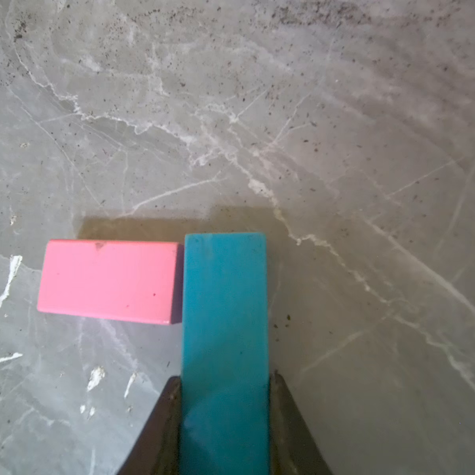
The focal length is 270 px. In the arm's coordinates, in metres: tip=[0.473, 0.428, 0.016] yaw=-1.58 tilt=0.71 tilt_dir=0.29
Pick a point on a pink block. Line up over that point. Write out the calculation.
Pink block: pixel (105, 279)
Spot straight below the gripper: (221, 392)
Gap right in the image ≈ -0.042 m
Gap up in the image ≈ 0.037 m
Image right, in the arm's axes = (cos(yaw), sin(yaw)) = (cos(-1.58), sin(-1.58)) = (-0.009, -1.000)
Image up, in the arm's axes = (-sin(yaw), cos(yaw)) = (1.000, -0.009)
Move = gap right * image right + gap up * image up = -0.042 * (-0.009, -1.000) + 0.037 * (1.000, -0.009) = (0.037, 0.042) m
Goal = tip + move = (0.473, 0.428) + (0.037, 0.042) = (0.510, 0.470) m
Distance to move = sqrt(0.037^2 + 0.042^2) = 0.056 m
Lined up to begin with (within 0.02 m)? 0.056 >= 0.02, so no
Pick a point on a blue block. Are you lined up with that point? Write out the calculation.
Blue block: pixel (226, 367)
Spot straight below the gripper: (221, 392)
Gap right in the image ≈ 0.005 m
Gap up in the image ≈ 0.011 m
Image right, in the arm's axes = (cos(yaw), sin(yaw)) = (cos(-1.58), sin(-1.58)) = (-0.009, -1.000)
Image up, in the arm's axes = (-sin(yaw), cos(yaw)) = (1.000, -0.009)
Move = gap right * image right + gap up * image up = 0.005 * (-0.009, -1.000) + 0.011 * (1.000, -0.009) = (0.011, -0.005) m
Goal = tip + move = (0.473, 0.428) + (0.011, -0.005) = (0.484, 0.423) m
Distance to move = sqrt(0.011^2 + (-0.005)^2) = 0.012 m
Lined up (within 0.02 m)? 0.012 < 0.02, so yes
